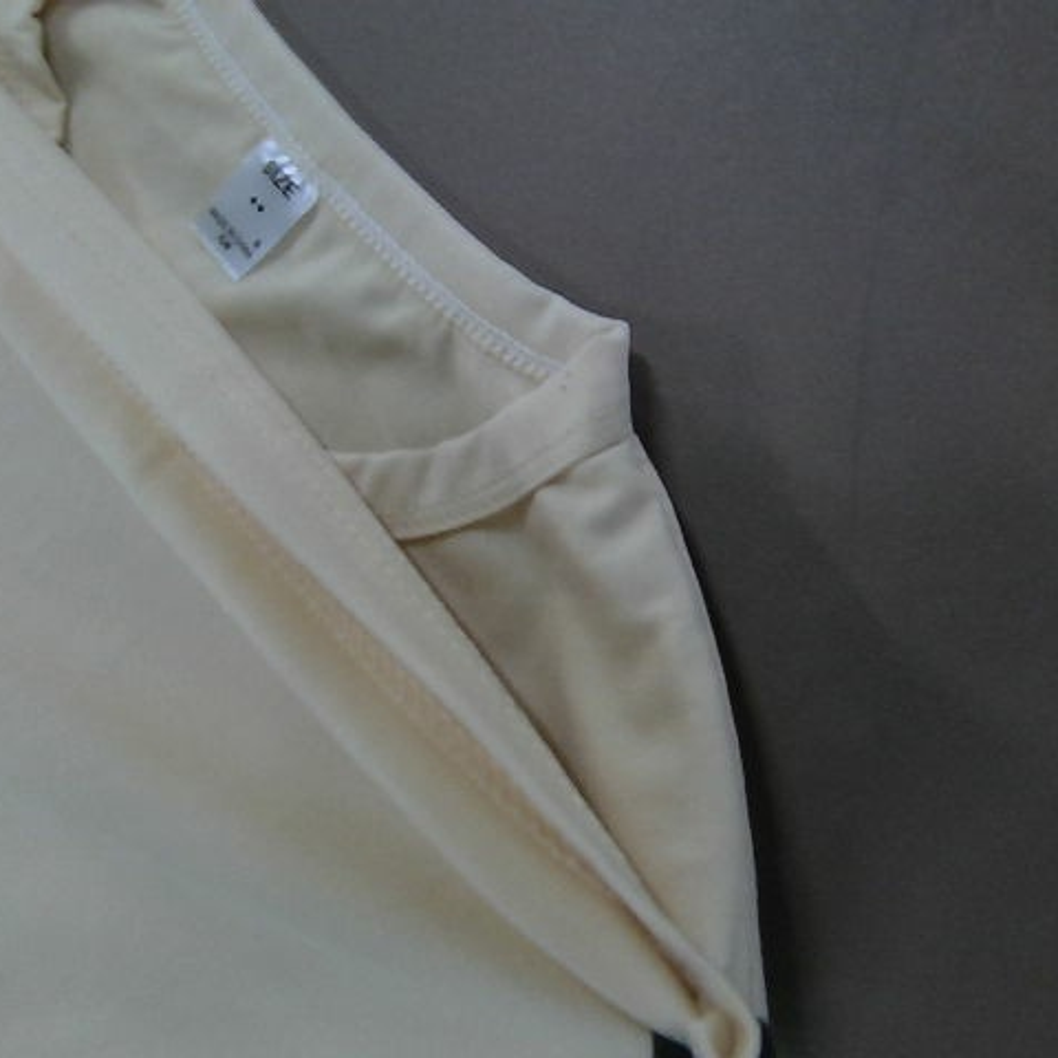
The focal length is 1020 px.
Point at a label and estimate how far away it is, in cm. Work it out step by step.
Pixel: (258, 203)
Edges: (211, 253), (295, 165)
Apparent size = sqrt((295 - 211)^2 + (253 - 165)^2) = 122 px
True size ≈ 2.6 cm
Distance = focal length * true size / apparent size = 1020 * 2.6 / 122 = 21.7 cm
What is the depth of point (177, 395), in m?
0.214
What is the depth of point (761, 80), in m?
0.187
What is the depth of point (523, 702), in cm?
19.5
